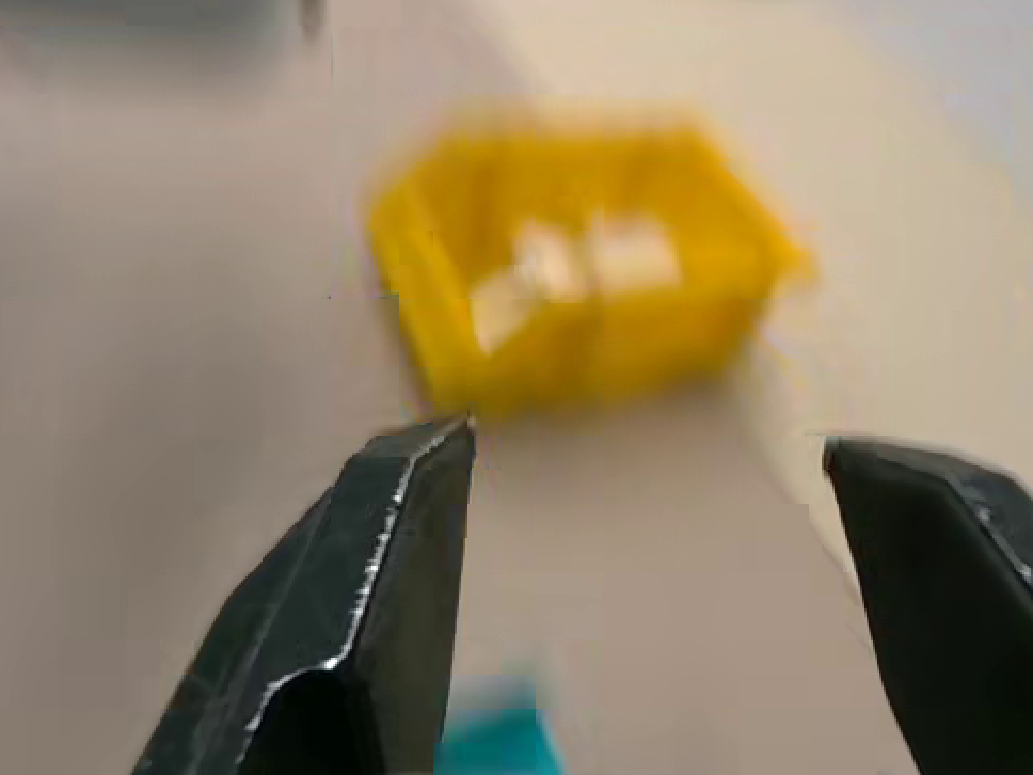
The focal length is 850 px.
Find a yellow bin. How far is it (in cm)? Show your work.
Position in the image: (581, 252)
Opposite edges: (381, 284), (785, 230)
Apparent size = √((785 - 381)² + (284 - 230)²) = 408 px
Physical size ≈ 18.0 cm
Distance = focal length × physical size / apparent size = 850 × 18.0 / 408 = 37.5 cm
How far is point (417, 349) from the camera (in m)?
0.34
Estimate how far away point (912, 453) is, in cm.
8.4
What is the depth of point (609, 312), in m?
0.33
